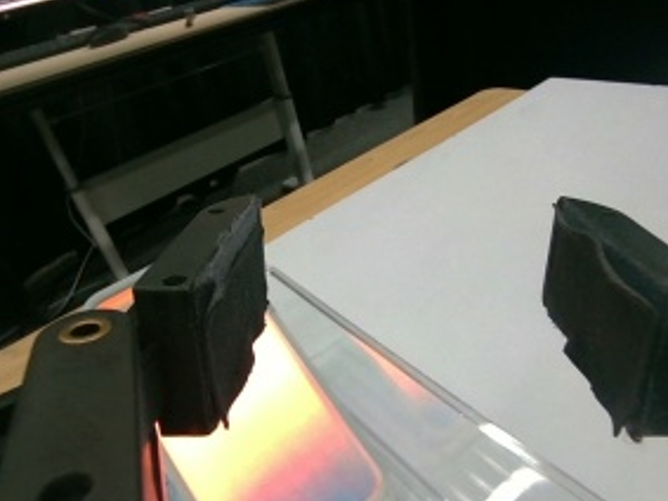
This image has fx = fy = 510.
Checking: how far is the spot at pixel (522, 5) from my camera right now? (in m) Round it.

roughly 1.15 m

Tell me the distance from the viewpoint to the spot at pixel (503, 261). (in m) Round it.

roughly 0.35 m

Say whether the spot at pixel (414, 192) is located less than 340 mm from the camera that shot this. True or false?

false

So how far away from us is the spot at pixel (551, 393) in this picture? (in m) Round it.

roughly 0.25 m

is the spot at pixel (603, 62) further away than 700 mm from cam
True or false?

true

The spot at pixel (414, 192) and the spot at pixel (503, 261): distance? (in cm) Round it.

roughly 13 cm

